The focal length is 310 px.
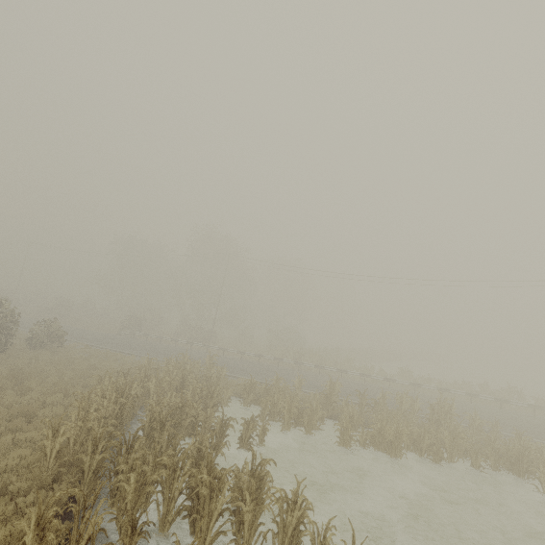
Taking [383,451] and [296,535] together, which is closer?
[296,535]

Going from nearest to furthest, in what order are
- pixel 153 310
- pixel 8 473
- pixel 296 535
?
pixel 296 535 → pixel 8 473 → pixel 153 310

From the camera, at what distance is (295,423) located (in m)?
14.5

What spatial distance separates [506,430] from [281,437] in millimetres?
13252

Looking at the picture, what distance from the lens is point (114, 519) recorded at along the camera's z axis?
6.40 metres

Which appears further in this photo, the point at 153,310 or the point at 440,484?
the point at 153,310

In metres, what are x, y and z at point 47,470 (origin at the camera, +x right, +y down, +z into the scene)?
(-5.71, 5.05, 7.72)

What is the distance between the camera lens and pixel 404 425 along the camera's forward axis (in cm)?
1417

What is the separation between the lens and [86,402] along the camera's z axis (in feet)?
33.6

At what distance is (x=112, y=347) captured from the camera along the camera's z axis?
27.3m

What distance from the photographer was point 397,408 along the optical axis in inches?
658

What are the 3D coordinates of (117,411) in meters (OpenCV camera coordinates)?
(-5.19, 4.70, 10.21)

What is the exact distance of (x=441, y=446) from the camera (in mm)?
14324

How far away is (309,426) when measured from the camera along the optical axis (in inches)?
549

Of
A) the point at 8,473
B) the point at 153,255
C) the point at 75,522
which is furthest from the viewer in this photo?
the point at 153,255

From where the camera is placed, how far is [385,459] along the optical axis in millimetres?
13505

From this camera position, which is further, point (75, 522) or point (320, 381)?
point (320, 381)

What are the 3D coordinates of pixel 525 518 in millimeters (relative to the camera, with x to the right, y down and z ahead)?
(8612, 8417, 10254)

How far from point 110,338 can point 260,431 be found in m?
25.5
